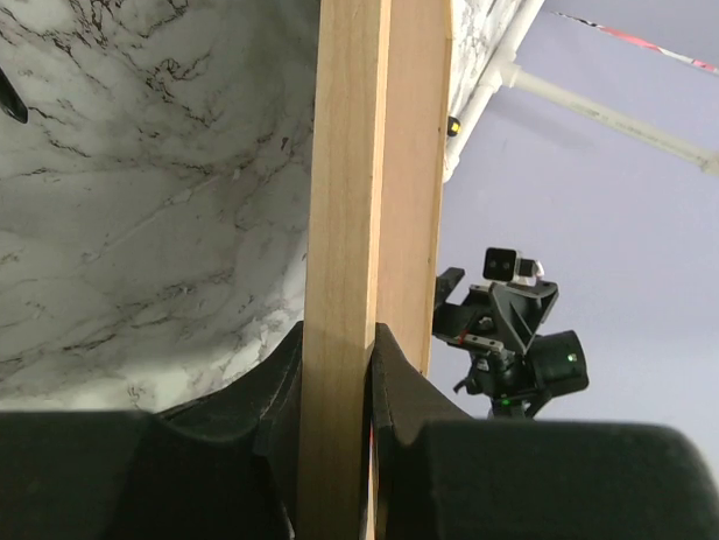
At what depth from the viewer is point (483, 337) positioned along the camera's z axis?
0.505 m

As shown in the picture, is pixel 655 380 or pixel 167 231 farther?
pixel 655 380

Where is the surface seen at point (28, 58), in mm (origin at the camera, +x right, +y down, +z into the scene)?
(-100, -64, 138)

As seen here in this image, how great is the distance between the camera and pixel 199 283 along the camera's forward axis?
0.289 metres

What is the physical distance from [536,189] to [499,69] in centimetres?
24.2

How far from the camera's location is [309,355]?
105 mm

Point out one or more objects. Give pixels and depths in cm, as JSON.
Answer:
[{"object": "wood edging", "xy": [346, 200], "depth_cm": 10.5}]

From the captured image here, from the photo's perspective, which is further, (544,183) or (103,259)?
(544,183)

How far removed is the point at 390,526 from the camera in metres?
0.064

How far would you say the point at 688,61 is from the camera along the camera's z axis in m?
0.809

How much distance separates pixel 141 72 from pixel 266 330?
0.295m

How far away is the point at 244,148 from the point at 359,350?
18.9cm

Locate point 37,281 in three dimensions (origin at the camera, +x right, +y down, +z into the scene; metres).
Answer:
(-0.128, 0.005, 0.180)

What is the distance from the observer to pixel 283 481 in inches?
3.20

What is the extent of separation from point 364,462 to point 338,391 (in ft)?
0.059

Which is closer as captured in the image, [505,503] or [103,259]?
[505,503]

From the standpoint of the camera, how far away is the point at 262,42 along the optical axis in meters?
0.227

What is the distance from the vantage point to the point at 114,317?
0.233 meters
